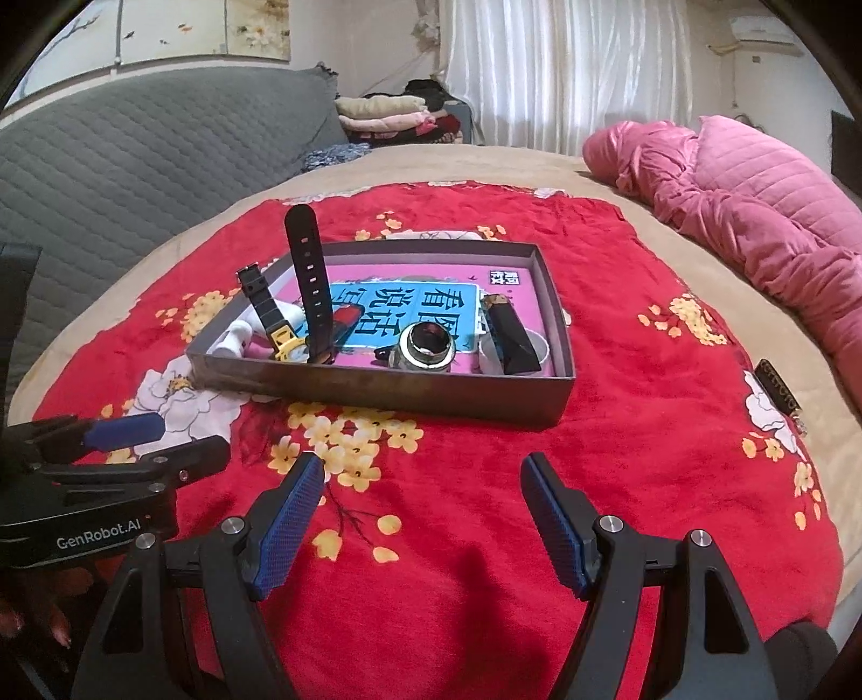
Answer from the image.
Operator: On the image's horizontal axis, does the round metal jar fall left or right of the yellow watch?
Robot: Right
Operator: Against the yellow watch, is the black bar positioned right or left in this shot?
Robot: Right
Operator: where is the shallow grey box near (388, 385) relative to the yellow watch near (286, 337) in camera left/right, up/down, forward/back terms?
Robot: 8.9 cm to the right, 3.6 cm down and 4.3 cm back
